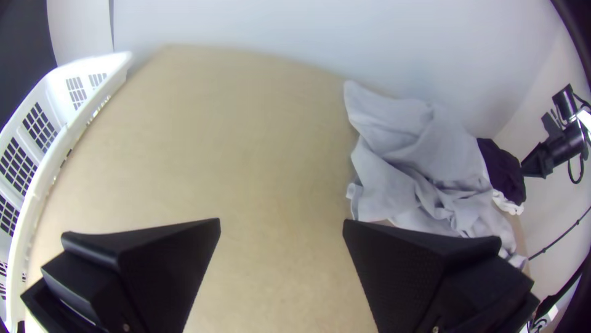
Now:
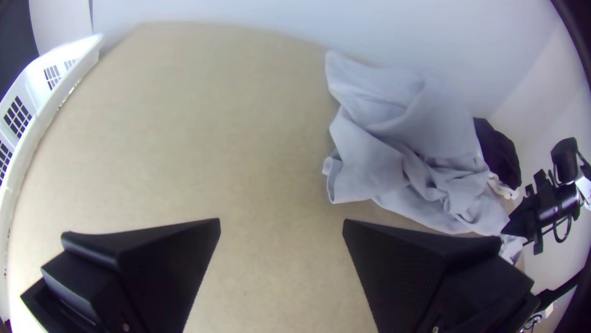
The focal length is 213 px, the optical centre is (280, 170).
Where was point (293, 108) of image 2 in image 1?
[318, 138]
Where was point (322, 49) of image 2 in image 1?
[341, 79]
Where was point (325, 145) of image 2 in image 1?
[347, 171]
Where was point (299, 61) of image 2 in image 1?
[321, 92]
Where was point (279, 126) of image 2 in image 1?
[308, 154]
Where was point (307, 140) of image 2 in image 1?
[332, 168]
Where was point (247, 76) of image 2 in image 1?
[276, 107]
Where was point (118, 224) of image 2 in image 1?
hidden
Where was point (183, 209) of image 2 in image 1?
hidden
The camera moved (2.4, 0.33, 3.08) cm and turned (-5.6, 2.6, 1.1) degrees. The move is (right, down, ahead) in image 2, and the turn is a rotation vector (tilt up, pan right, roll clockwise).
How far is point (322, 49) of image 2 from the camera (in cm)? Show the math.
Match in image 1: (341, 79)
Lens distortion: too large to triangulate
Depth by eye ≈ 39.4 cm
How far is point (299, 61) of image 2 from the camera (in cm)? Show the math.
Match in image 1: (321, 92)
Lens distortion: too large to triangulate
Depth by eye ≈ 33.6 cm
